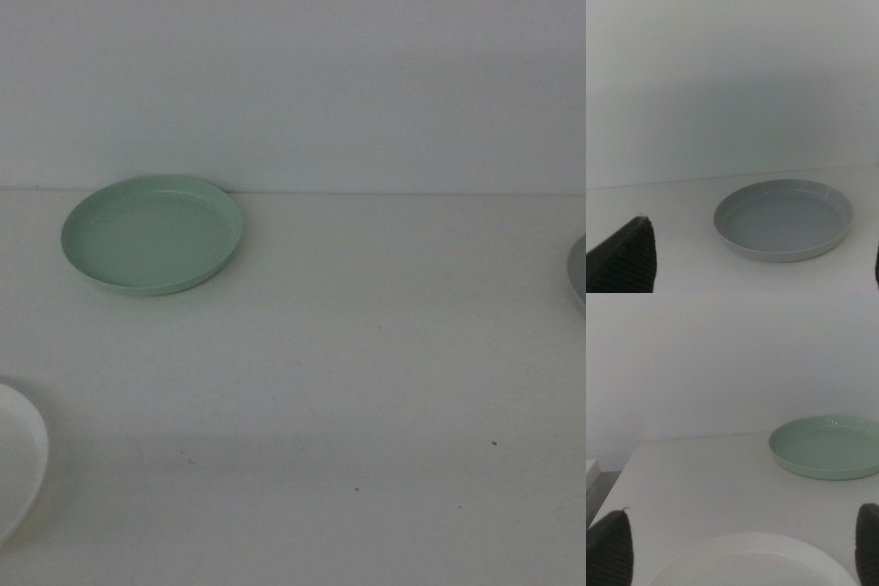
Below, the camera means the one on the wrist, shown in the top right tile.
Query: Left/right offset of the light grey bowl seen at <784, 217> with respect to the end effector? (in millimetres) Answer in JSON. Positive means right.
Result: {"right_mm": 46}
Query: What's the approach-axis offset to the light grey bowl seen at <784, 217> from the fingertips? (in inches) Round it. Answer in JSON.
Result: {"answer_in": 14}
